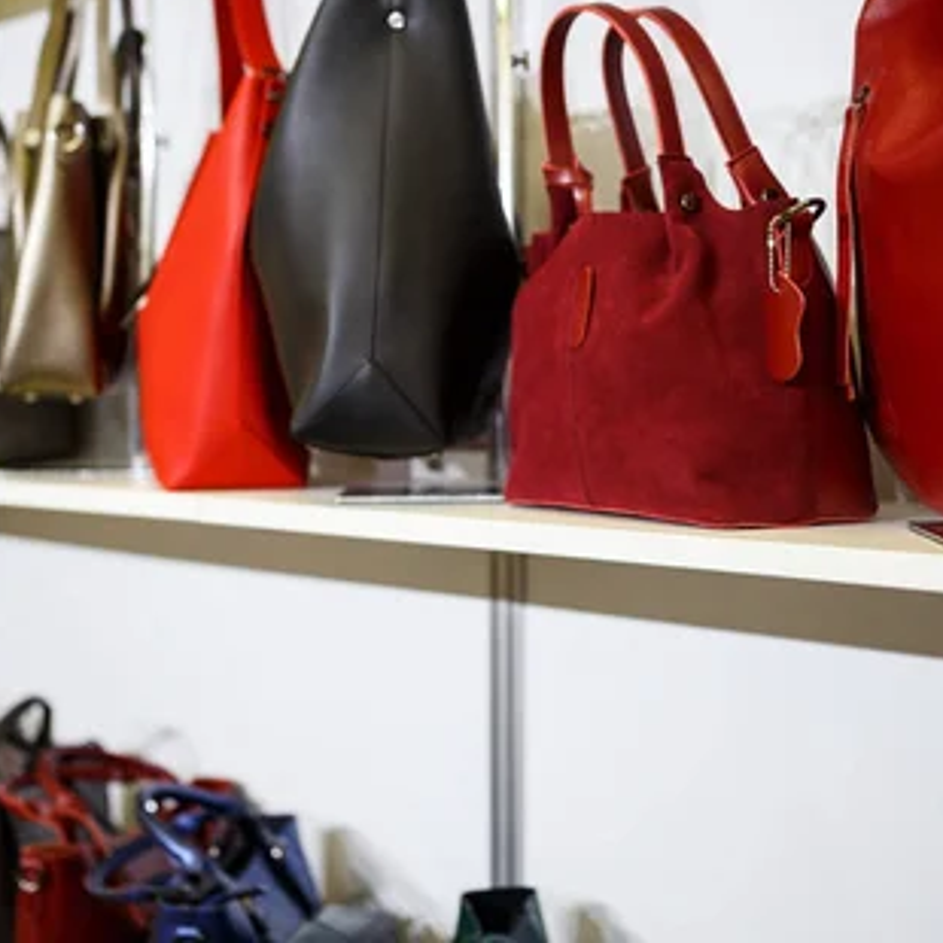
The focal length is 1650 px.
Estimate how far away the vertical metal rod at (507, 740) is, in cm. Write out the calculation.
Edge pixels: (507, 553), (507, 885)
Real size ≈ 29.7 cm
Size in pixels = 885 - 553 = 332 px
Distance = focal length · real size / size in pixels = 1650 · 29.7 / 332 = 147.6 cm
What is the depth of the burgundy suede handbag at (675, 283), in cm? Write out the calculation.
Edge pixels: (675, 11), (678, 525)
Real size ≈ 31.9 cm
Size in pixels = √((678 - 675)² + (525 - 11)²) = 514 px
Distance = focal length · real size / size in pixels = 1650 · 31.9 / 514 = 102.4 cm
